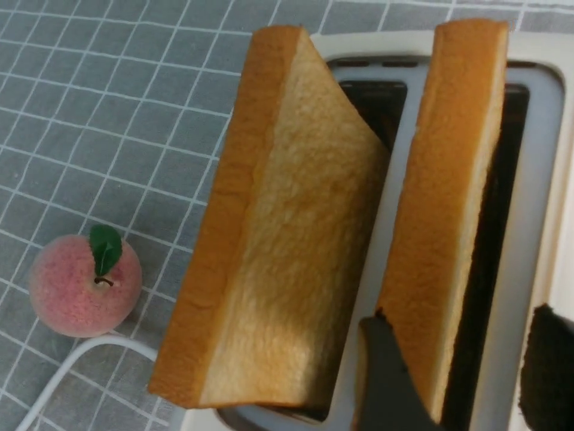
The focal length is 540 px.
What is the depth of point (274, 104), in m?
0.12
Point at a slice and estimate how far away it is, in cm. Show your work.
Position in the image: (252, 348)
Opposite edges: (236, 404), (333, 77)
Apparent size = sqrt((333 - 236)^2 + (404 - 77)^2) = 341 px
Actual size ≈ 8.9 cm
Depth = focal length * actual size / apparent size = 540 * 8.9 / 341 = 14.1 cm
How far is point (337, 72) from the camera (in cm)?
22.4
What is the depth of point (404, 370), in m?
0.09
